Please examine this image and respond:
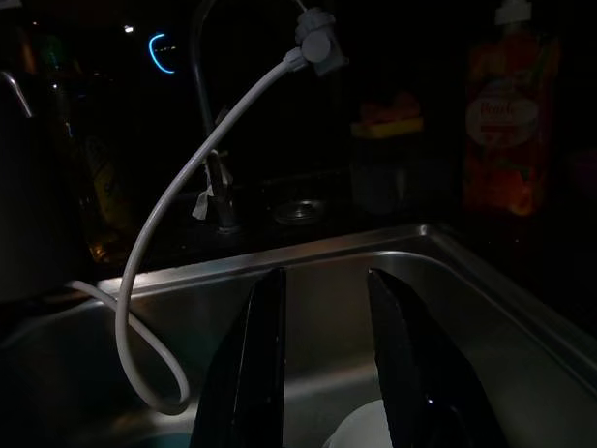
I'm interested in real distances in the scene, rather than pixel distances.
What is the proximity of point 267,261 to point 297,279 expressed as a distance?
0.144ft

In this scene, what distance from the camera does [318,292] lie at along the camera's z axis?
50.1 centimetres

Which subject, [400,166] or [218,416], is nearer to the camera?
[218,416]

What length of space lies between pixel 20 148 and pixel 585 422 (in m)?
0.547

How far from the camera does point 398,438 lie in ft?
0.252

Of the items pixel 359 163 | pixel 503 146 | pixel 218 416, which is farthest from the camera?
pixel 359 163

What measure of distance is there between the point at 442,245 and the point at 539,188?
12.3 centimetres

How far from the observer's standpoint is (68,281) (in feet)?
1.497

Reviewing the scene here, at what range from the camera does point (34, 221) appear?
418mm

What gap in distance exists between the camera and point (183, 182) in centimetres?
38.6

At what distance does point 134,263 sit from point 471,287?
0.336 m

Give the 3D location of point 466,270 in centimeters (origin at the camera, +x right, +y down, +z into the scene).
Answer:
(18.3, 5.0, 42.7)

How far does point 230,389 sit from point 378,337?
0.148 feet

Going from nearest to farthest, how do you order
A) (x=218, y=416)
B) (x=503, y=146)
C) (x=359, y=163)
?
1. (x=218, y=416)
2. (x=503, y=146)
3. (x=359, y=163)

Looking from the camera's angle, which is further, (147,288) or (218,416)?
(147,288)

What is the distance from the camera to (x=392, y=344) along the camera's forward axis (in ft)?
0.284

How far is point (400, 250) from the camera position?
1.633 feet

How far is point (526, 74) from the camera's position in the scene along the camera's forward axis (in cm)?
40.6

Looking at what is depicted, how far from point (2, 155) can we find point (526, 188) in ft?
1.823

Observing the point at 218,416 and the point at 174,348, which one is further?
the point at 174,348

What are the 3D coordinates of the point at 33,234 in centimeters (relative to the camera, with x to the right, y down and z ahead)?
(-28.9, 1.2, 41.9)

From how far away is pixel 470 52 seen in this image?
0.441 m

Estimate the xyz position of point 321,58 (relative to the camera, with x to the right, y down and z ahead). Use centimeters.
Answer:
(2.1, -15.5, 36.4)
